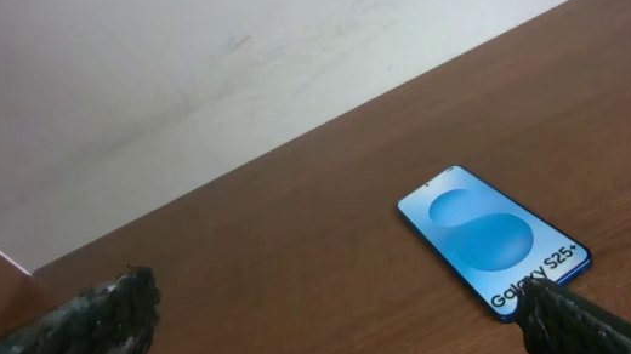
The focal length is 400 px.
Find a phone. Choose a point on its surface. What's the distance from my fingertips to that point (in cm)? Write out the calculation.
Where the fingertips would meet: at (341, 296), depth ≈ 9.5 cm
Phone: at (499, 245), depth ≈ 28.9 cm
Ahead = object depth - fingertip depth = 28.9 - 9.5 = 19.4 cm
Right of the fingertips ≈ 11.4 cm
Down from the fingertips ≈ 3.1 cm
Total distance = sqrt(ahead^2 + right^2 + down^2) = sqrt(19.4^2 + 11.4^2 + 3.1^2) = 22.7 cm
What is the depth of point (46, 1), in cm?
50.6
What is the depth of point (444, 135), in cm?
45.6
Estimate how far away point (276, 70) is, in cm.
58.8
